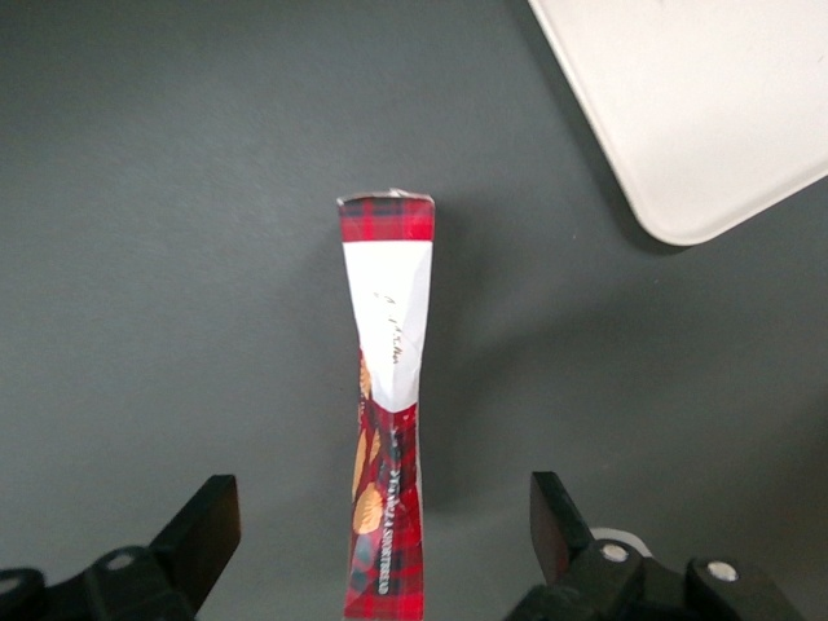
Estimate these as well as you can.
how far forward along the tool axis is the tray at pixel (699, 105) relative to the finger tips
Roughly 156 millimeters ahead of the tips.
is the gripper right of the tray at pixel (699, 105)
no
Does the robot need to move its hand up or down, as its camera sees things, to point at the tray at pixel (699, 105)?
Up, toward the tray at pixel (699, 105).
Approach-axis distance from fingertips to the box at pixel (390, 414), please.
Close to 55 millimeters.
